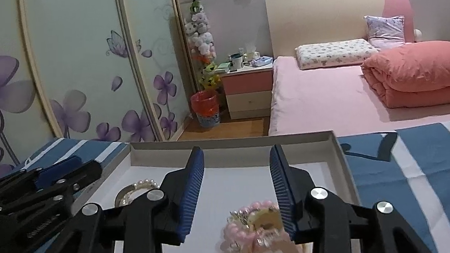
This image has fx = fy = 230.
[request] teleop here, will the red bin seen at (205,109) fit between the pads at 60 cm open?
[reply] yes
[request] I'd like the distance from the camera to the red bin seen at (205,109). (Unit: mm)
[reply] I'd say 1943 mm.
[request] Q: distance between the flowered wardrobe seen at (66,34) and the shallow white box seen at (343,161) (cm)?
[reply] Best guess: 128.2 cm.
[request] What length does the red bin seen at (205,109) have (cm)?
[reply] Somewhere around 34.7 cm.
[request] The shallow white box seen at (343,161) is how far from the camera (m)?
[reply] About 0.223 m.
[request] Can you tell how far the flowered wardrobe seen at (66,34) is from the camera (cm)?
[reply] About 89.7 cm from the camera.
